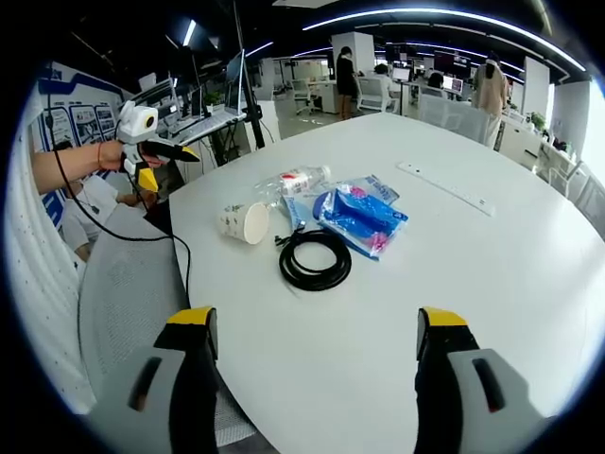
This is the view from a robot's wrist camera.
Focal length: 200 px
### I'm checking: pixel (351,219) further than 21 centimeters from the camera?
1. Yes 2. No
1. Yes

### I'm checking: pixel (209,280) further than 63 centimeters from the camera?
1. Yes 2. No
2. No

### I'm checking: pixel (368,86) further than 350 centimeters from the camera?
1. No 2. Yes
1. No

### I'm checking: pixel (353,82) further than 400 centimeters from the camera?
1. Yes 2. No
2. No

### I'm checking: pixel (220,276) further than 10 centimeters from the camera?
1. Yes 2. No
1. Yes

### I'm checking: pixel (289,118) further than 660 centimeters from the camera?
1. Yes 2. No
2. No

